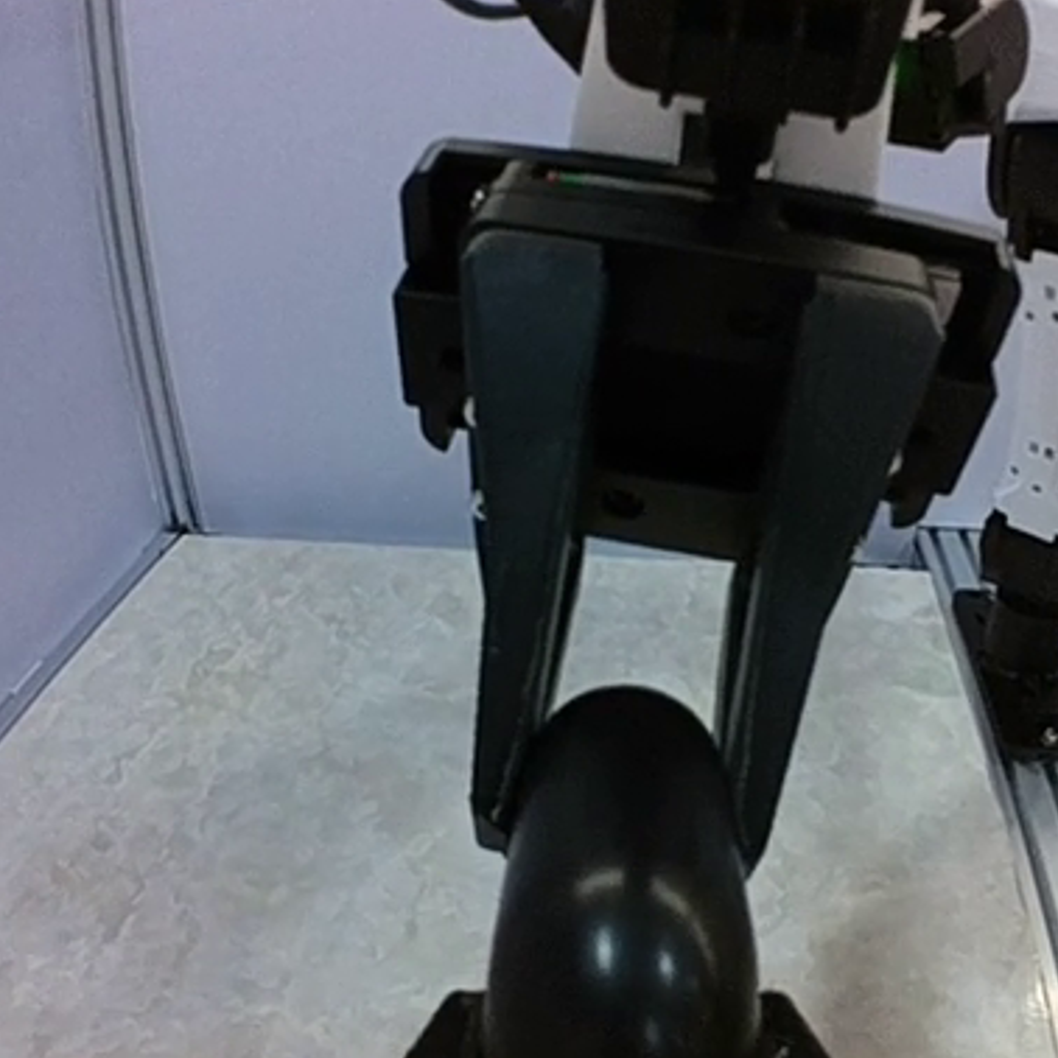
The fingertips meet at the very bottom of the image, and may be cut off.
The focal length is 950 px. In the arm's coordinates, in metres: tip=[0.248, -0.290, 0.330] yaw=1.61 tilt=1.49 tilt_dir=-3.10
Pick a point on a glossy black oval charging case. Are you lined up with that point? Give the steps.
Glossy black oval charging case: pixel (622, 950)
Spot straight below the gripper: (617, 1035)
Offset right in the picture ~ 0.000 m
Offset up in the picture ~ -0.007 m, ignoring height (the point only appears above the landing spot because of the viewpoint)
Picture right, in the arm's axes = (cos(yaw), sin(yaw)) = (cos(1.61), sin(1.61)) = (-0.039, 0.999)
Picture up, in the arm's axes = (-sin(yaw), cos(yaw)) = (-0.999, -0.039)
Move = offset right * picture right + offset up * picture up = 0.000 * (-0.039, 0.999) + (-0.007) * (-0.999, -0.039) = (0.007, 0.000) m
Goal = tip + move = (0.248, -0.290) + (0.007, 0.000) = (0.255, -0.290) m
Length of the move = sqrt(0.007**2 + 0.000**2) = 0.007 m
Lined up (within 0.02 m)? 0.007 < 0.02, so yes
